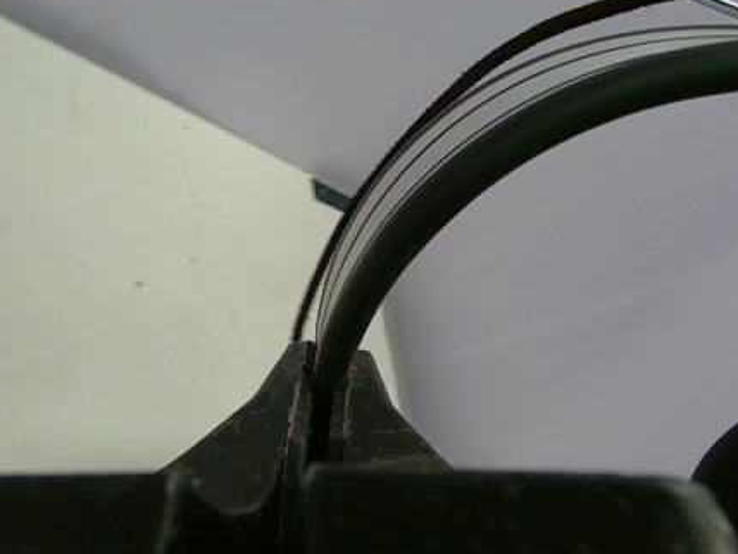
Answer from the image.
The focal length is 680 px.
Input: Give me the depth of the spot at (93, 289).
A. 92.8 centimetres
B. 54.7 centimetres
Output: B.
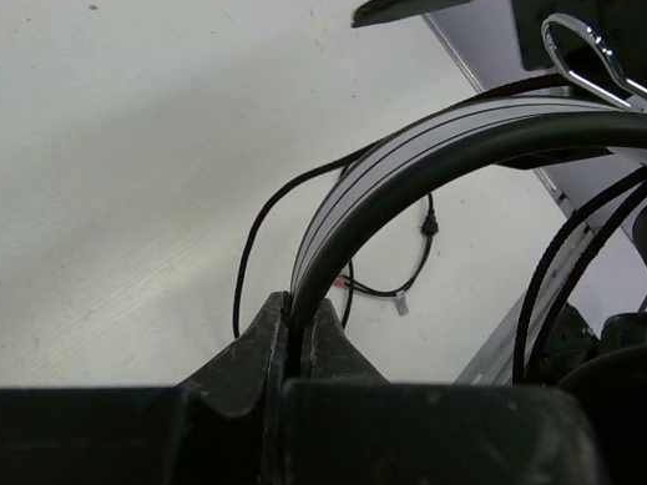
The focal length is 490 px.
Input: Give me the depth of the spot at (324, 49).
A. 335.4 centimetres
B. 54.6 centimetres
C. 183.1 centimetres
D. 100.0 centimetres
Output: B.
